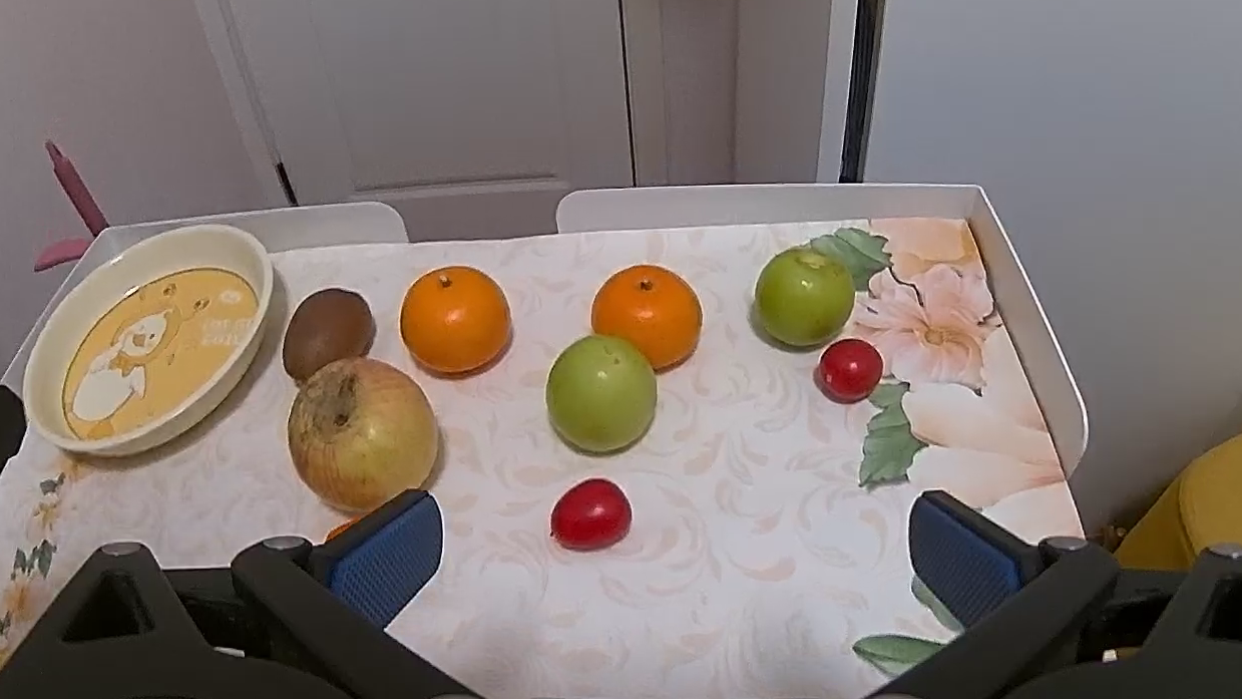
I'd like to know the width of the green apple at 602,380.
Approx. 5.3 cm
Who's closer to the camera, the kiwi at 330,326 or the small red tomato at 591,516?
The small red tomato
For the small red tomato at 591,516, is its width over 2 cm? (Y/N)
Y
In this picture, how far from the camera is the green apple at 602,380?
Approx. 34.6 cm
